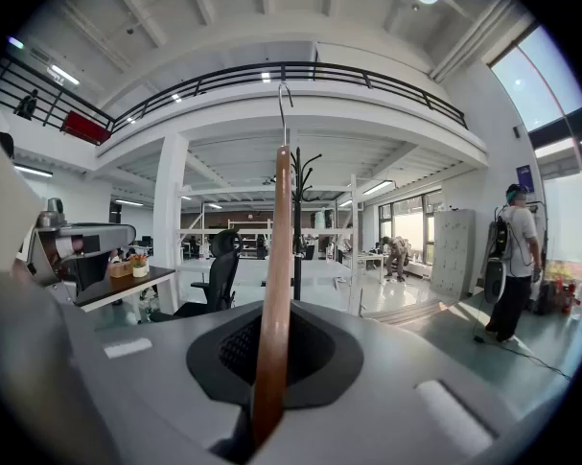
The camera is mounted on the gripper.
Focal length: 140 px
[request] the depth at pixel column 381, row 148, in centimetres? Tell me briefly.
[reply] Close to 214 centimetres.
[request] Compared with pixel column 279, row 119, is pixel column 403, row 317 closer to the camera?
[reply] no
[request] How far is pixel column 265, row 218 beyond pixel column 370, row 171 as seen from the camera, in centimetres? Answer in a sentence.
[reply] The gap is 138 centimetres.
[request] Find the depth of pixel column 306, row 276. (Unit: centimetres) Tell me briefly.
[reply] 135 centimetres or so.
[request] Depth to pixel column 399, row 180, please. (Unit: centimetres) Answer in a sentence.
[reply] It's roughly 347 centimetres from the lens.
